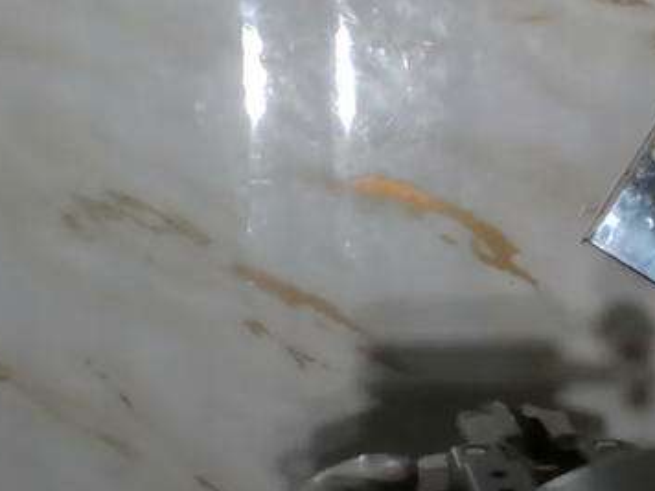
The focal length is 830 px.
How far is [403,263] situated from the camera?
0.955ft

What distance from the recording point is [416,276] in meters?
0.29

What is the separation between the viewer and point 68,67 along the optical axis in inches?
11.73

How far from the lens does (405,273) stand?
29.1cm
